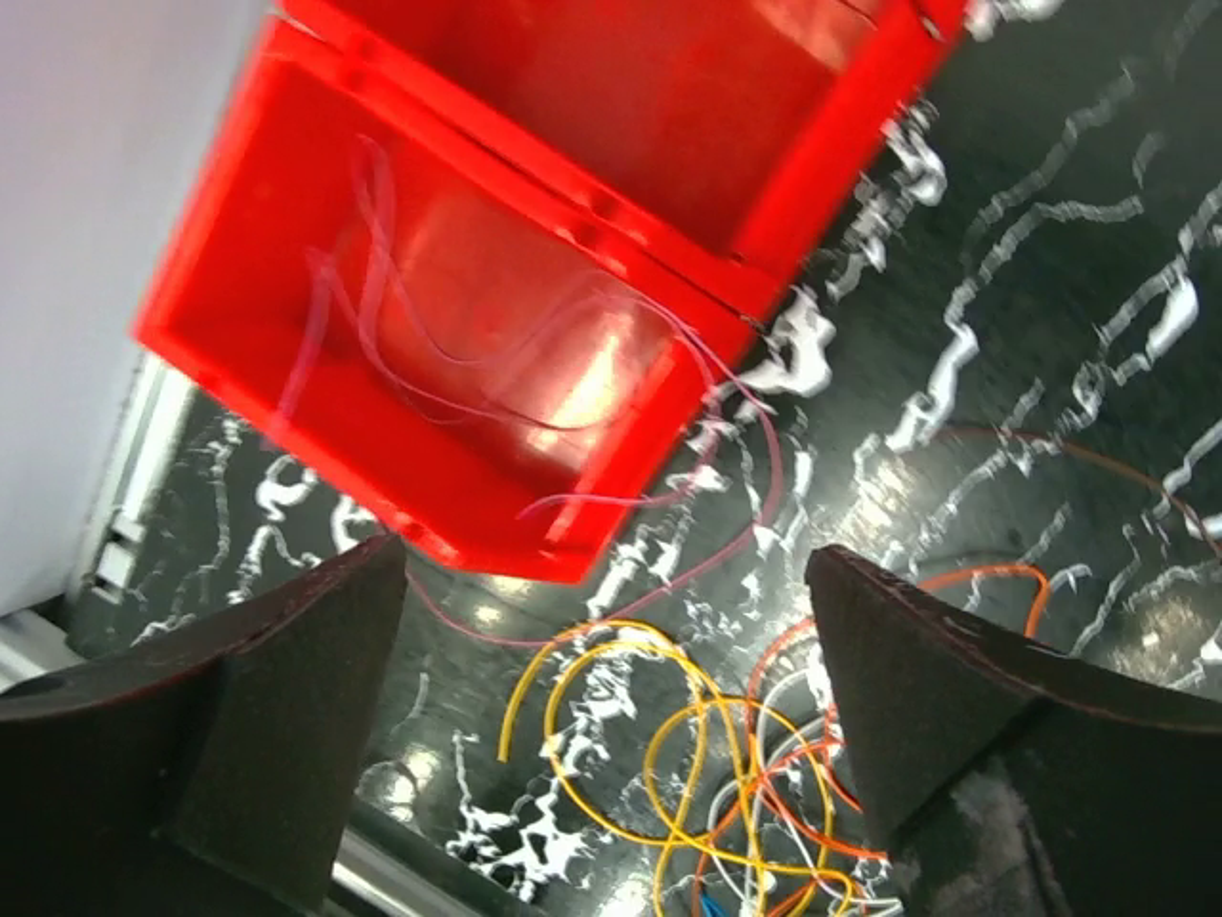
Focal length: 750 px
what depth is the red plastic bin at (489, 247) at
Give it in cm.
30.4 centimetres.

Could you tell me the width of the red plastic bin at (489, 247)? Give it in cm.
11.8 centimetres.

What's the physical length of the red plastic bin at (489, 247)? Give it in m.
0.183 metres.

